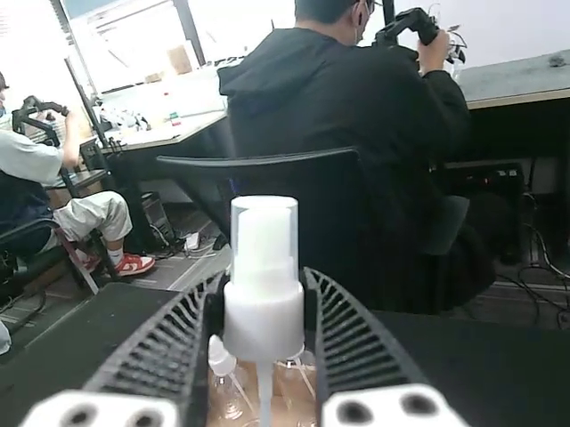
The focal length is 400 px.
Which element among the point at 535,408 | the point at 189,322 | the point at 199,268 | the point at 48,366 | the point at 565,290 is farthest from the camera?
the point at 199,268

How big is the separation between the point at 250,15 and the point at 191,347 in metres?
2.42

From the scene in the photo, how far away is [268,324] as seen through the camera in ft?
0.36

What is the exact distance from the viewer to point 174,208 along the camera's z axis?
8.413 ft

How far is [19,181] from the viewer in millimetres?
1668

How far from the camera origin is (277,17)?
2.19m

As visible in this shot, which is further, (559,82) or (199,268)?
(199,268)

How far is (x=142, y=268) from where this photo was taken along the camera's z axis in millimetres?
2079

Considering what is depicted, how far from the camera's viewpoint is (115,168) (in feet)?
6.78

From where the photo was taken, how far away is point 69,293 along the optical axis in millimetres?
2093

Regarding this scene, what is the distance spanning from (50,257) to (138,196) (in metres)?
0.51

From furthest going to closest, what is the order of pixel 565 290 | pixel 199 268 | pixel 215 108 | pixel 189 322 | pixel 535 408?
pixel 215 108 > pixel 199 268 > pixel 565 290 > pixel 535 408 > pixel 189 322

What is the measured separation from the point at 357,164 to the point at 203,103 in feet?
6.59

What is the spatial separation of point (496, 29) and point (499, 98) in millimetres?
483

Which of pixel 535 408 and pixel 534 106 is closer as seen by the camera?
pixel 535 408

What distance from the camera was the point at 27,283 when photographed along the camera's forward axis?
1.76 metres

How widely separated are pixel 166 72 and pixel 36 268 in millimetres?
1443

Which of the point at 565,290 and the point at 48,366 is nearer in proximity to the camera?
the point at 48,366

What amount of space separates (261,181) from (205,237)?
1.69 m

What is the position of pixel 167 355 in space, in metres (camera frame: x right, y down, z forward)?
(-0.024, 0.032, 0.088)

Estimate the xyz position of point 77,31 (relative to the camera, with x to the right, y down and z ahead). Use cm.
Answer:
(-130.6, -115.2, 262.1)

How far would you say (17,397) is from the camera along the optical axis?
0.54 metres

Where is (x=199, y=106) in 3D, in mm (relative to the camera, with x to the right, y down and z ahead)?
(-490, -627, 2456)
